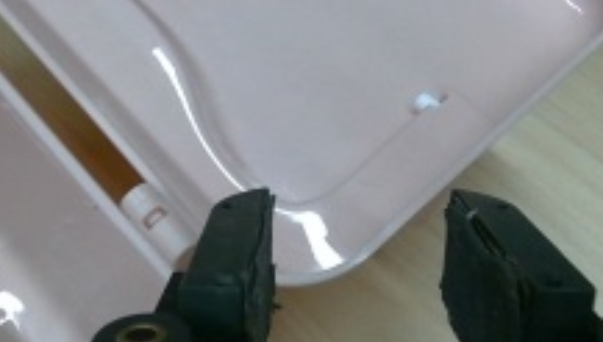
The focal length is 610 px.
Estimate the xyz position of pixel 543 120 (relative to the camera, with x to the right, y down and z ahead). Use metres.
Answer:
(0.110, -0.023, 0.275)

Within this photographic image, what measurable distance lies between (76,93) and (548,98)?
0.689ft

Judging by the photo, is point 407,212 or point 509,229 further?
point 407,212

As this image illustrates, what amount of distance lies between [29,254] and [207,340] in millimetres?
225

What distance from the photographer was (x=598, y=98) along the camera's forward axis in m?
0.28

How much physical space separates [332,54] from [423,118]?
38 millimetres

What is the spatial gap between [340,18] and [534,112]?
0.13 metres

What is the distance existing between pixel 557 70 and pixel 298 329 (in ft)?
0.47

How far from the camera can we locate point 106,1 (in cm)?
19.1

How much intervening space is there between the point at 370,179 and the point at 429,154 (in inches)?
0.70

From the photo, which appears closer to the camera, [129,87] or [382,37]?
[129,87]

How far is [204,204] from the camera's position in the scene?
6.17 inches

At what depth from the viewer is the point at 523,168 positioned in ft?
0.88

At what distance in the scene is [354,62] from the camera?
190 mm

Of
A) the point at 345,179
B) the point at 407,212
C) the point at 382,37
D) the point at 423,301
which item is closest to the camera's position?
the point at 407,212

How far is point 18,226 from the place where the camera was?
0.905ft

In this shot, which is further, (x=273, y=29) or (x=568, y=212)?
(x=568, y=212)

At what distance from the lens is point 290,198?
16.7 cm

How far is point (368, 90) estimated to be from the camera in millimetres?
186

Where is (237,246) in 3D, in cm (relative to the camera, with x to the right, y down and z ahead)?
(-0.9, 1.0, 8.4)

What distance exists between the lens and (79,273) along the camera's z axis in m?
0.27

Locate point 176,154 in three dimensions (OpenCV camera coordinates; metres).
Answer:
(-0.034, -0.004, 0.164)

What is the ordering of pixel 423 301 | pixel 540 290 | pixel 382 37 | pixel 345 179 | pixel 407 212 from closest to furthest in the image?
pixel 540 290 → pixel 407 212 → pixel 345 179 → pixel 382 37 → pixel 423 301
